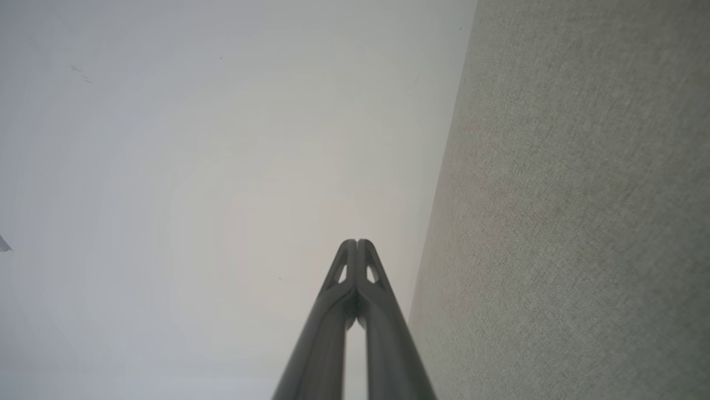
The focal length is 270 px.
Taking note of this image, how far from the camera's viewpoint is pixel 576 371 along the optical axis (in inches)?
5.86

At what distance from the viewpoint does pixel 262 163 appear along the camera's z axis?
53.4cm

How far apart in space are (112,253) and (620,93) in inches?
32.75

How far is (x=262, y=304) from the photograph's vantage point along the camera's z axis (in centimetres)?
69.1

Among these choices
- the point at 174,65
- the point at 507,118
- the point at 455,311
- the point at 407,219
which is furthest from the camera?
the point at 407,219

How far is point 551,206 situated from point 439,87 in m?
0.407

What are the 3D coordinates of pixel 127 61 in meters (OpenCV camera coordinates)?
(-0.368, -0.227, 0.425)

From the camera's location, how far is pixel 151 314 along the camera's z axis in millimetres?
687

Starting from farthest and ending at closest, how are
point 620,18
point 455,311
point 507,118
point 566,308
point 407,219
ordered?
1. point 407,219
2. point 455,311
3. point 507,118
4. point 566,308
5. point 620,18

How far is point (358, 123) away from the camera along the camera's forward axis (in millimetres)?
521

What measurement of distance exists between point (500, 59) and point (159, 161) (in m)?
0.570

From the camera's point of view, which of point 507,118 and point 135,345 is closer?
point 507,118

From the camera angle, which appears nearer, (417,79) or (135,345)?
(417,79)

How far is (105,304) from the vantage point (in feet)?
2.141

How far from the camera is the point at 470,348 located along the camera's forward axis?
0.274 meters

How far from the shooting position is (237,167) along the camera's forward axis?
1.747 feet

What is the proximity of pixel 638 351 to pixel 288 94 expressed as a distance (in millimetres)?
514

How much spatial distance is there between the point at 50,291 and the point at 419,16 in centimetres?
100.5

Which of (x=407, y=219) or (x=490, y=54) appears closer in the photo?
(x=490, y=54)

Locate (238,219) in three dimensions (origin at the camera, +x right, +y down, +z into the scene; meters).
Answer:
(-0.247, 0.040, 0.583)

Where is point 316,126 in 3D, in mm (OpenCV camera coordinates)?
(-71, -140, 514)

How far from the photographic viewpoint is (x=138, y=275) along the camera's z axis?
62.5 centimetres

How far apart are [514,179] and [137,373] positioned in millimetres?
1085
